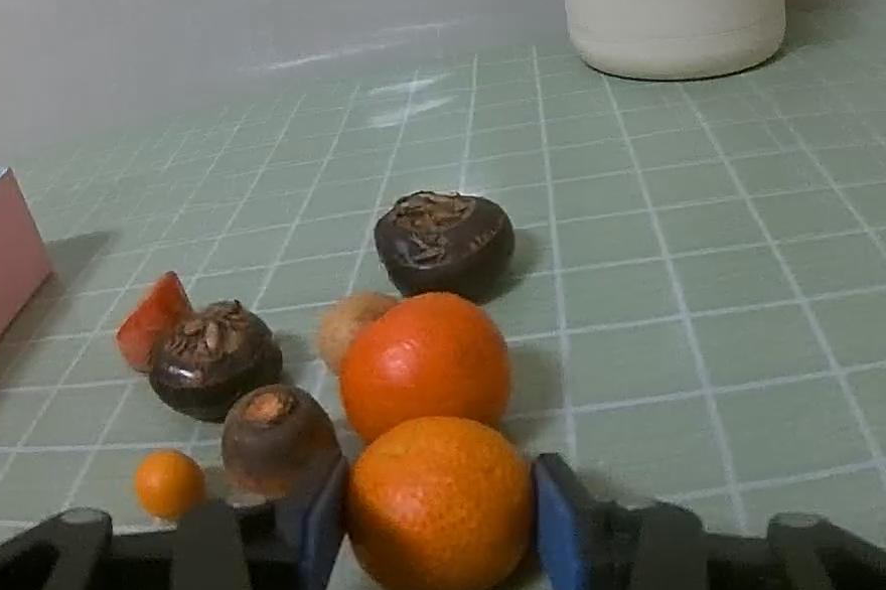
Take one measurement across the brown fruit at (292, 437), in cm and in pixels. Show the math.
Real size ≈ 2.9 cm
Opposite edges: (221, 456), (334, 427)
Size in the image = √((334 - 221)² + (456 - 427)²) = 117 px
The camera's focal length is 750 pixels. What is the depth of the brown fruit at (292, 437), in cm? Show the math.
Distance from the camera = focal length × real size / size in the image = 750 × 2.9 / 117 = 18.6 cm
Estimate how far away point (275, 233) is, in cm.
32.5
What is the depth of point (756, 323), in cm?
20.7
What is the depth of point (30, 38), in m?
0.541
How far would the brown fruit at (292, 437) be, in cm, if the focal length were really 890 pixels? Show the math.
Distance from the camera = focal length × real size / size in the image = 890 × 2.9 / 117 = 22.1 cm
